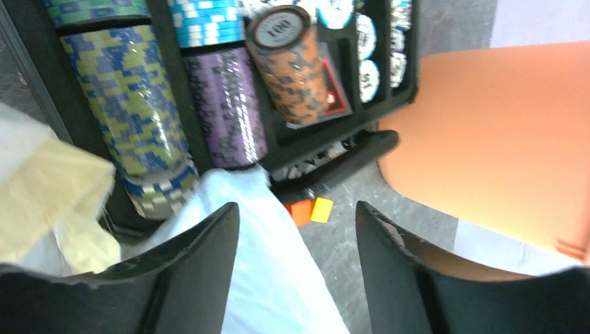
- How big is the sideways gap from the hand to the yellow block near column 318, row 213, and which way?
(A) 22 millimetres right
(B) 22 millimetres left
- A
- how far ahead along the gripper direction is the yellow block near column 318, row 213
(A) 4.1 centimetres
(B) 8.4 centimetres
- B
